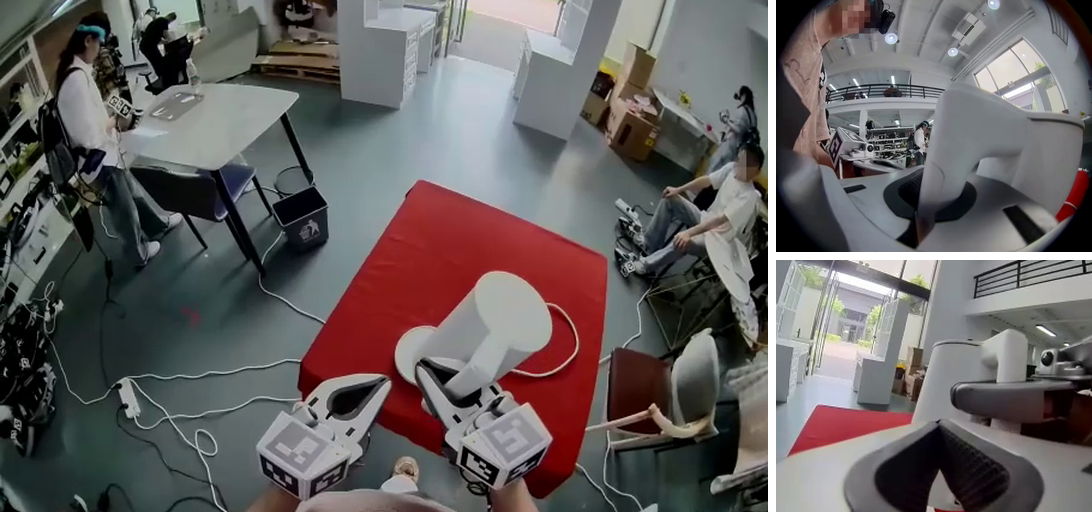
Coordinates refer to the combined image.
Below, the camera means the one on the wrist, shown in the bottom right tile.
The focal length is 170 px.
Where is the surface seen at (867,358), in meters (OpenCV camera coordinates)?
(-1.034, -0.392, 2.422)

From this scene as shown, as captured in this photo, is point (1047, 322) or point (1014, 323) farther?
point (1014, 323)

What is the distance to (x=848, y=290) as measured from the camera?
2.949 m

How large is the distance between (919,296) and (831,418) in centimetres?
372.7

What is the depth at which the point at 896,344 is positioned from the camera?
258.5 cm

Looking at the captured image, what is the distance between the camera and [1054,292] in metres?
2.095

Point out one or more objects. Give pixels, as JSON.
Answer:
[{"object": "kettle", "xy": [951, 376]}]

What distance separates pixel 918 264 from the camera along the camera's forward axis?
329.9 centimetres

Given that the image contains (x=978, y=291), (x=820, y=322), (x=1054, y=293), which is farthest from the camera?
(x=978, y=291)

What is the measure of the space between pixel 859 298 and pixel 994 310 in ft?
10.108

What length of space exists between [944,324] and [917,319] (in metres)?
0.690

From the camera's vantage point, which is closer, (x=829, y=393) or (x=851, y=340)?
(x=829, y=393)

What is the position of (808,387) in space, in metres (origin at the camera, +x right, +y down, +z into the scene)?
(-2.031, 0.138, 2.373)

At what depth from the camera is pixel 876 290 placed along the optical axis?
3178 millimetres

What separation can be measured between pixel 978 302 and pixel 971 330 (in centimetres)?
79.5

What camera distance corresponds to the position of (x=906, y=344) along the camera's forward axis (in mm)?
3770

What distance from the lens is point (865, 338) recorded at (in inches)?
137.18

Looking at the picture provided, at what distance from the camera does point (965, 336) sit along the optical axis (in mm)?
4242
